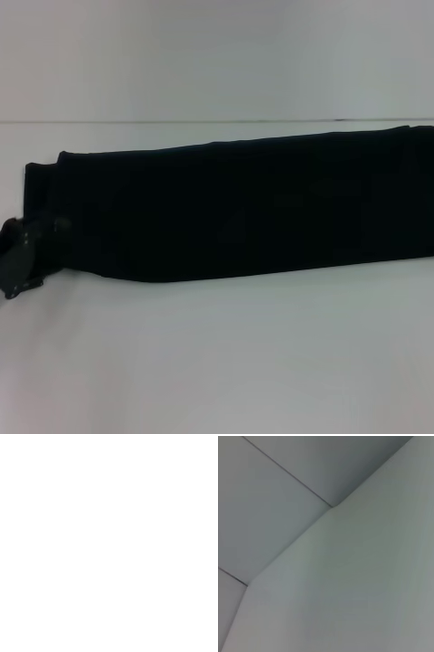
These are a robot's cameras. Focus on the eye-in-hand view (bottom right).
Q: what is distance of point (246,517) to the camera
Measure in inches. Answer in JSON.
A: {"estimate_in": 43.9}
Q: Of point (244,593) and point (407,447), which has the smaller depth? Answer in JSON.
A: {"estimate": "point (407,447)"}
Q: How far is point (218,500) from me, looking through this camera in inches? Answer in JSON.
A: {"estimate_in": 42.8}
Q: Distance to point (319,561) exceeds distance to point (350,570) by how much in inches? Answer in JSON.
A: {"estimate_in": 6.1}
